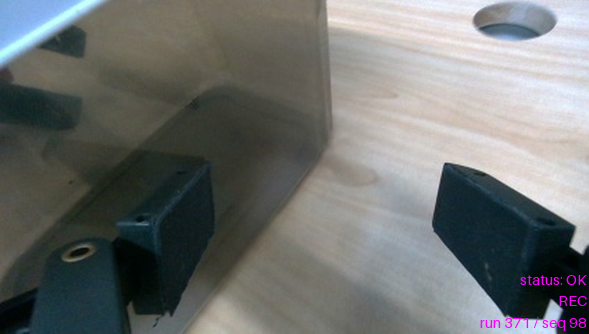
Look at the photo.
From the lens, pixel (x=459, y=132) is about 16.9 centimetres away.
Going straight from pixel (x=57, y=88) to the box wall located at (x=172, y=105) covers 2.5 centimetres.
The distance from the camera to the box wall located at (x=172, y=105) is 8.1 centimetres.
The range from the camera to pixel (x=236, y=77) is 9.0 centimetres.
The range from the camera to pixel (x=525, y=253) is 6.5 centimetres.
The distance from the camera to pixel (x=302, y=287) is 13.8 centimetres.
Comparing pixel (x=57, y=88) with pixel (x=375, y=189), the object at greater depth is pixel (x=375, y=189).
